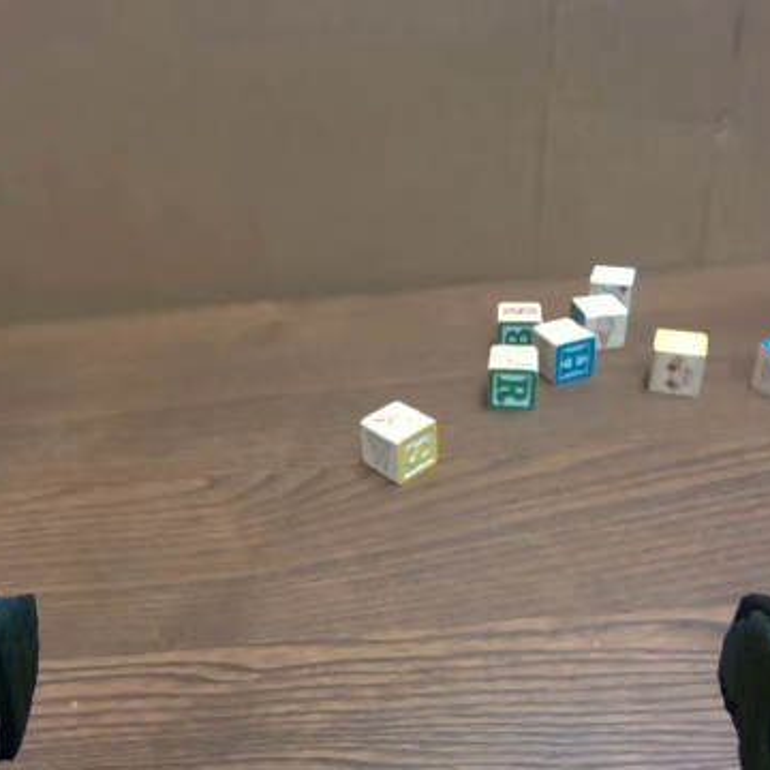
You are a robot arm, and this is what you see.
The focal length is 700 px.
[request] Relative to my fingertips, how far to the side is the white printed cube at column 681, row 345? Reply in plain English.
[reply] For the fingers to line up with the white printed cube at column 681, row 345, the hand should shift 20.5 cm to the right.
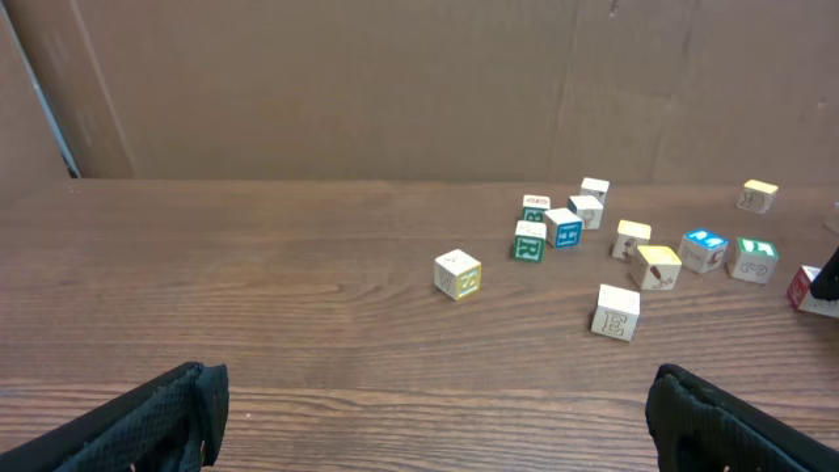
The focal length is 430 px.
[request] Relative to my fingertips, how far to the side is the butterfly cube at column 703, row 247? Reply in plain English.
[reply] For the fingers to line up with the butterfly cube at column 703, row 247, the hand should shift 27.3 cm to the right.
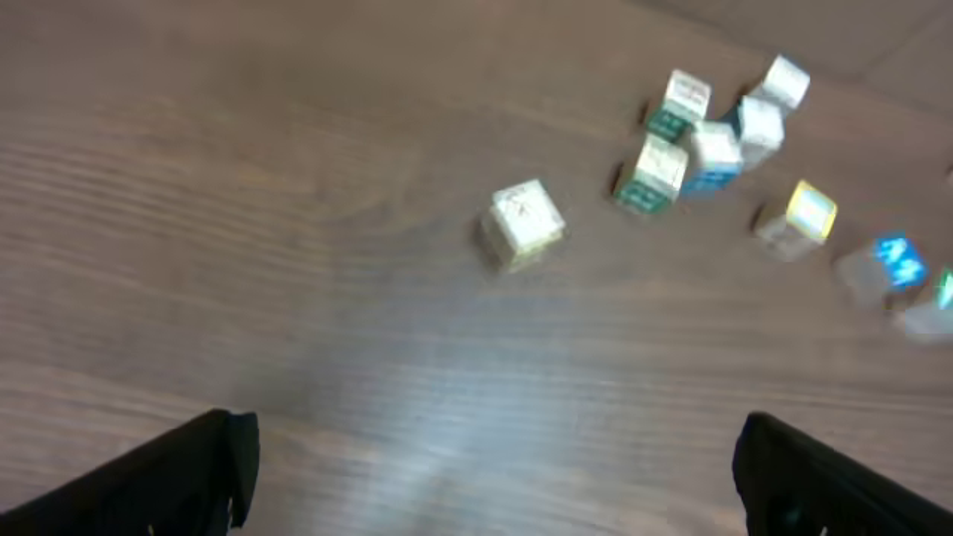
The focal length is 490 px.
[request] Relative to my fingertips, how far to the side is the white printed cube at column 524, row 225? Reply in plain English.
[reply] For the fingers to line up with the white printed cube at column 524, row 225, the hand should shift 2.4 cm to the right.
